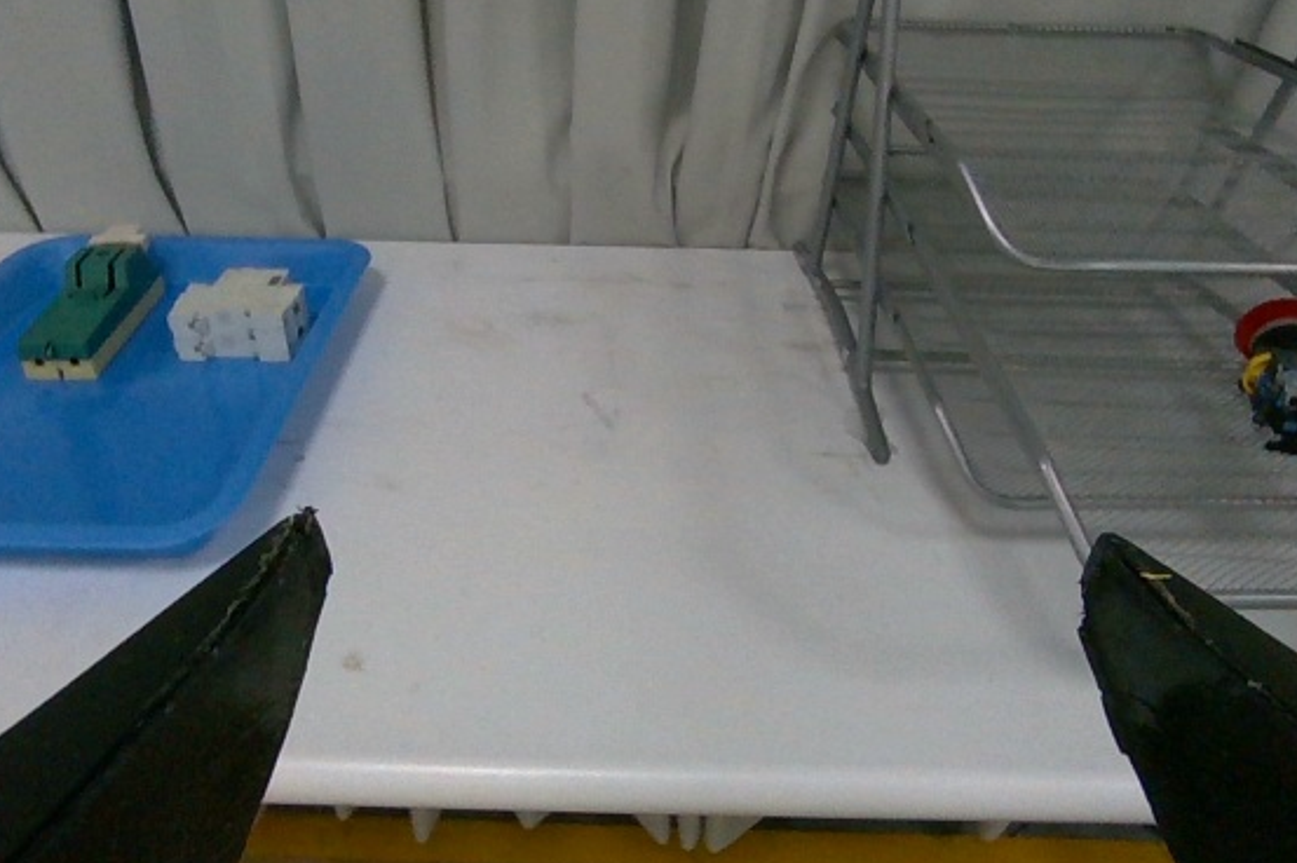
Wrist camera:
the white breaker compared to the rack, nearer:
the white breaker
true width of the white breaker:
3.4 inches
